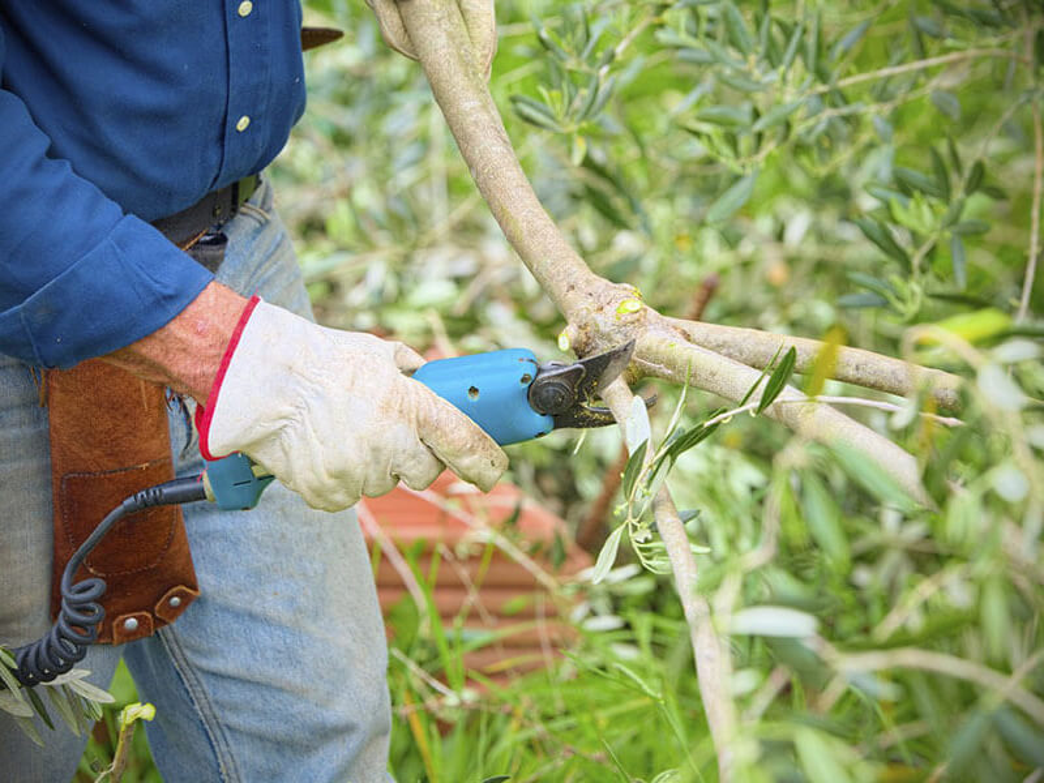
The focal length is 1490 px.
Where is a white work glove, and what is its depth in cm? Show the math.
Position in the image: (337, 413)
Edges: (219, 373), (504, 467)
Size in the image = √((504 − 219)² + (467 − 373)²) = 300 px
Actual size ≈ 19.7 cm
Distance = focal length × actual size ÷ size in the image = 1490 × 19.7 ÷ 300 = 97.8 cm
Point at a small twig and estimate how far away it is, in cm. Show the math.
Position in the image: (834, 399)
Edges: (706, 420), (962, 423)
Size in the image = √((962 − 706)² + (423 − 420)²) = 256 px
Actual size ≈ 15.0 cm
Distance = focal length × actual size ÷ size in the image = 1490 × 15.0 ÷ 256 = 87.3 cm
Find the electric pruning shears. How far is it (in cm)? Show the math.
Position in the image: (240, 482)
Edges: (0, 664), (632, 341)
Size in the image = √((632 − 0)² + (664 − 341)²) = 710 px
Actual size ≈ 48.3 cm
Distance = focal length × actual size ÷ size in the image = 1490 × 48.3 ÷ 710 = 101.4 cm
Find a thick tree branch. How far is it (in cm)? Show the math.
Position in the image: (809, 350)
Edges: (666, 319), (955, 389)
Size in the image = √((955 − 666)² + (389 − 319)²) = 297 px
Actual size ≈ 20.1 cm
Distance = focal length × actual size ÷ size in the image = 1490 × 20.1 ÷ 297 = 100.8 cm
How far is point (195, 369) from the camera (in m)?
0.977
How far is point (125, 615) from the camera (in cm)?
108.0
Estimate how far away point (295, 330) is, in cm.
98.2
